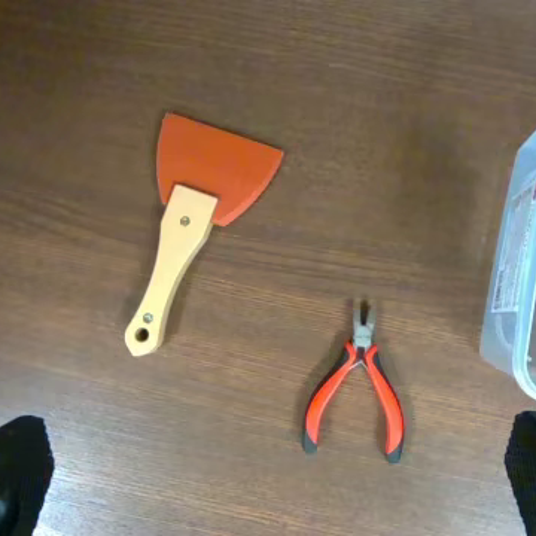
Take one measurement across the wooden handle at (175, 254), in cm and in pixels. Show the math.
Physical span: about 12.6 cm
Opposite edges: (142, 355), (197, 191)
Apparent span = sqrt((197 - 142)^2 + (355 - 191)^2) = 173 px
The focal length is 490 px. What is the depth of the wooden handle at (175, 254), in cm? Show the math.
Depth = focal length * physical span / apparent span = 490 * 12.6 / 173 = 35.7 cm
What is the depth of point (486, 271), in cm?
35.1
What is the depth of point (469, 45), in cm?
36.8
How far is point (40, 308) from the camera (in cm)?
37.7
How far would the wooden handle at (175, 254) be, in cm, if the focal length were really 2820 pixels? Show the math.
Depth = focal length * physical span / apparent span = 2820 * 12.6 / 173 = 205.4 cm
